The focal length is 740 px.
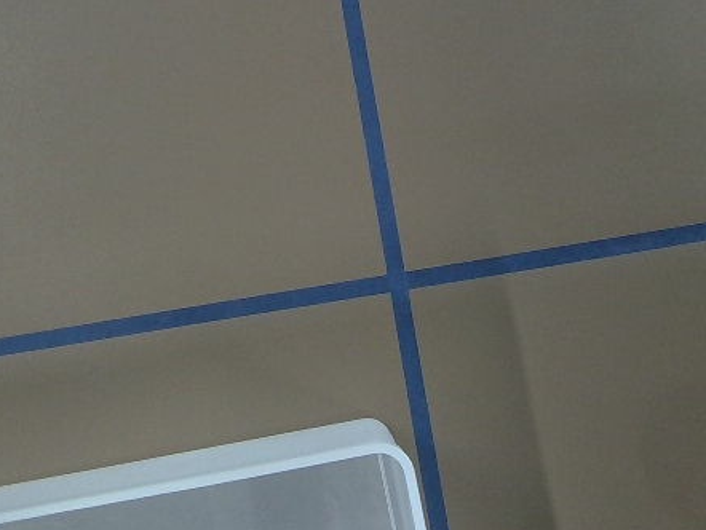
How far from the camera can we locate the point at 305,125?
41.5 centimetres

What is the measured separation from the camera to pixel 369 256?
0.41 meters

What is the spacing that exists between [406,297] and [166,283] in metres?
0.13

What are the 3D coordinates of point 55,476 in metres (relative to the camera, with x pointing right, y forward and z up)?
(-0.166, 0.413, -0.118)

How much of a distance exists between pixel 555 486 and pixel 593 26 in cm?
25.3

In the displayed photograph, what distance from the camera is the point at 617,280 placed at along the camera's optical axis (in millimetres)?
411

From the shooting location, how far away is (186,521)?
0.41 meters

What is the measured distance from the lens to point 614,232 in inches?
16.19

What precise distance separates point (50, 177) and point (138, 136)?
56 millimetres

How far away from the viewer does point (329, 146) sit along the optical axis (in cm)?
41.4

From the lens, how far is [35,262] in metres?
0.42

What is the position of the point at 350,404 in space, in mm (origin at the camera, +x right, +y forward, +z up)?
(-1, 414, -77)

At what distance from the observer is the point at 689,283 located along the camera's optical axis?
410 millimetres

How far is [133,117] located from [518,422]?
274 mm

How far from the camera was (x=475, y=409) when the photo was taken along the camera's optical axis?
412 millimetres

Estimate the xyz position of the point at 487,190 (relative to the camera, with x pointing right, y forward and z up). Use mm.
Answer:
(74, 412, 41)

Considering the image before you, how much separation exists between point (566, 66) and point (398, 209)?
122 mm

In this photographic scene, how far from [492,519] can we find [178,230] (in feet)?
0.77
